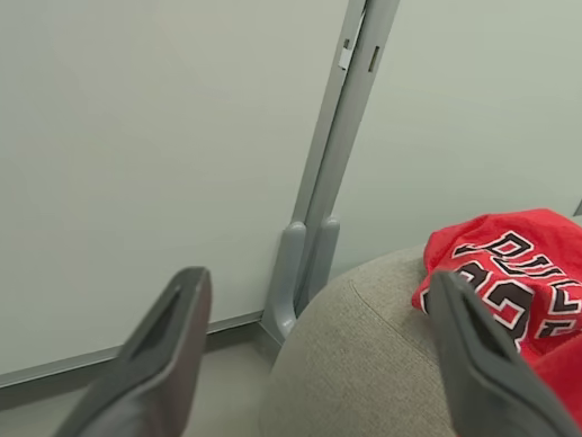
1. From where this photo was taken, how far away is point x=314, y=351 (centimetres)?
~50.2 cm
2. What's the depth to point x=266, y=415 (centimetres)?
~56.3 cm
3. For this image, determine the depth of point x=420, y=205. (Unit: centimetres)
~97.6 cm
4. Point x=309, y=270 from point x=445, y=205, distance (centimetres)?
~32.1 cm
